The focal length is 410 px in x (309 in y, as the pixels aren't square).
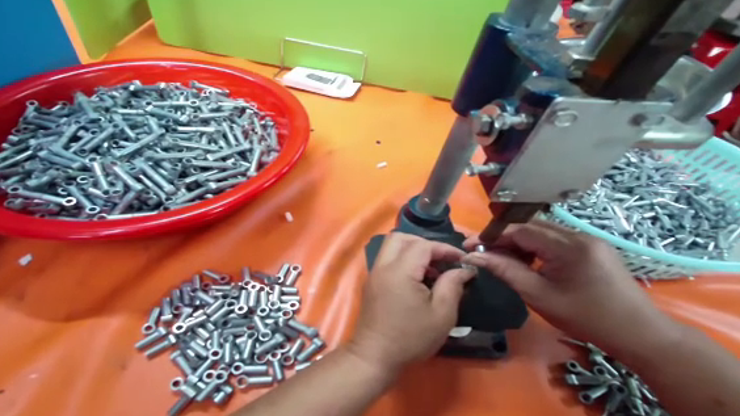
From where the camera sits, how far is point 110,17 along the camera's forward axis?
0.608 m

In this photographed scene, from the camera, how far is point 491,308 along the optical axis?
37.4 centimetres

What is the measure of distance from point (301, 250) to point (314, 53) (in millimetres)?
448

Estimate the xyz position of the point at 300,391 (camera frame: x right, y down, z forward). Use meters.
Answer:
(-0.044, 0.149, 0.275)

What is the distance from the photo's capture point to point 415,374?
14.27 inches

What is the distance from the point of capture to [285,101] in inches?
17.45

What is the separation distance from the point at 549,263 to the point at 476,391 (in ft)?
0.554

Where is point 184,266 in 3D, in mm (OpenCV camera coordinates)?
(-180, 73, 396)

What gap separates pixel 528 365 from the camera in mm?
378

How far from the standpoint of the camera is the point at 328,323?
0.377 meters

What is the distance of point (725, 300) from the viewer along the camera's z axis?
439 millimetres

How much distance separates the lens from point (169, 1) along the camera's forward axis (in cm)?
58.0

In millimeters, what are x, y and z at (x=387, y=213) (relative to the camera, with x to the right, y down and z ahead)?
(18, 7, 472)

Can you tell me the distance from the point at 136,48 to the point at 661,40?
0.776 meters

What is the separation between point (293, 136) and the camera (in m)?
0.403

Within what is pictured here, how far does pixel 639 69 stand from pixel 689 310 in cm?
39.6
